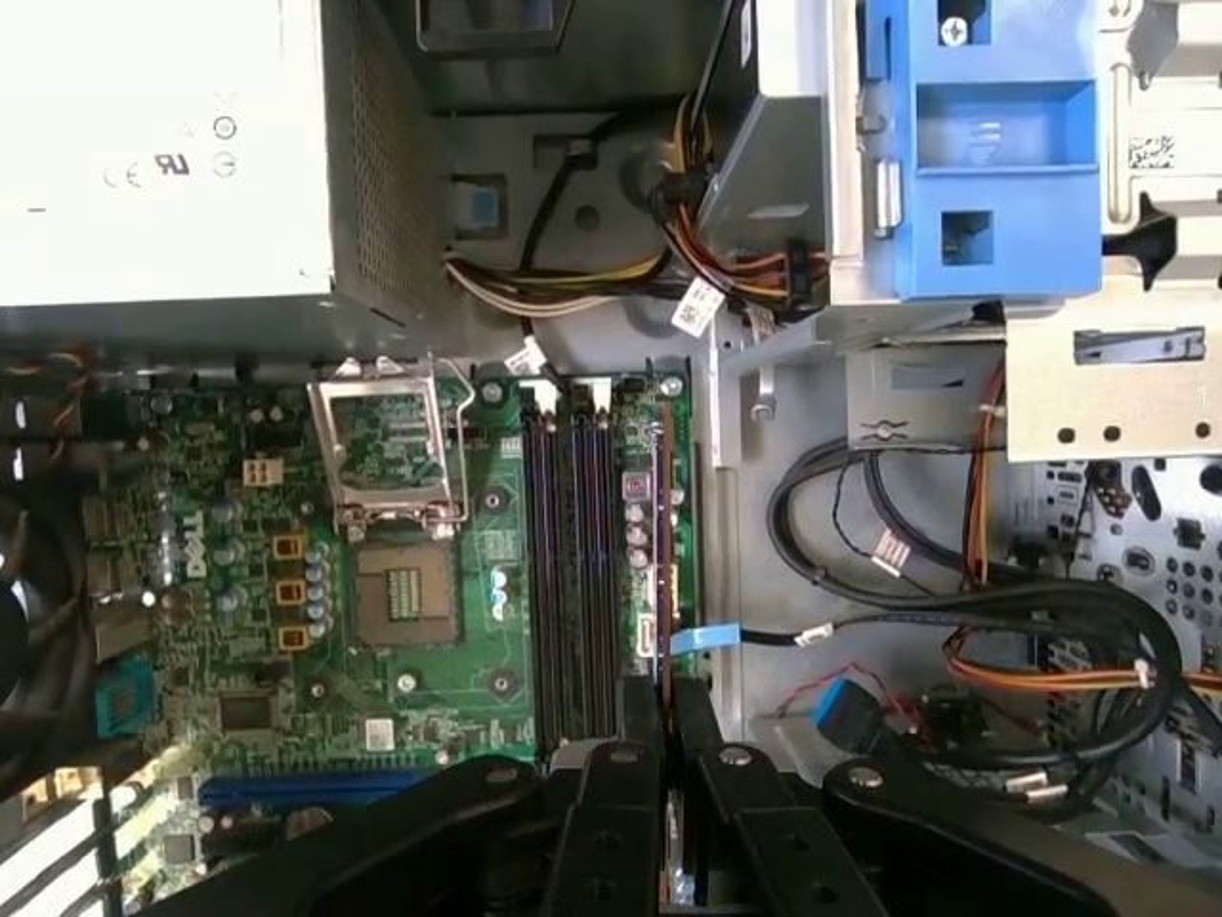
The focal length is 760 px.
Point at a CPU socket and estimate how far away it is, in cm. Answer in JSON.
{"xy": [401, 574], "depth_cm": 30.2}
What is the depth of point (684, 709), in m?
0.146
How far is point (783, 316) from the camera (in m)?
0.285
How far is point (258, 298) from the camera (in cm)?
16.3
